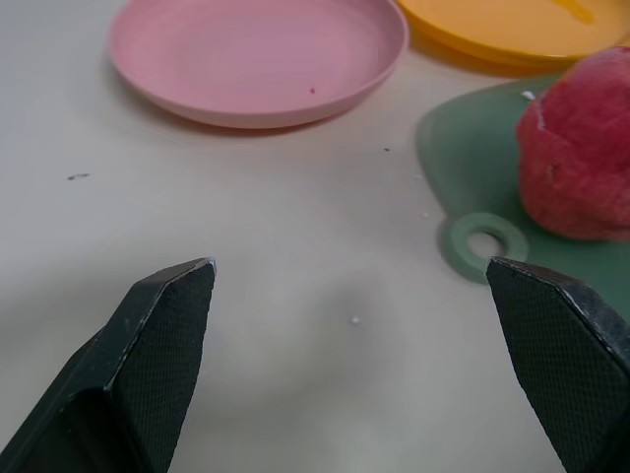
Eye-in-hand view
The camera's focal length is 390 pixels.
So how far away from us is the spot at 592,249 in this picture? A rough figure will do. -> 18 cm
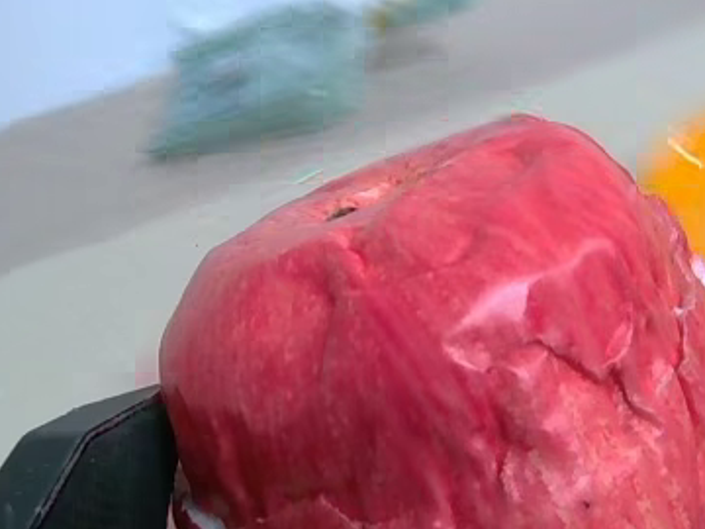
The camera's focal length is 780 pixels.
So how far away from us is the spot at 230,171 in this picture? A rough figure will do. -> 43 cm
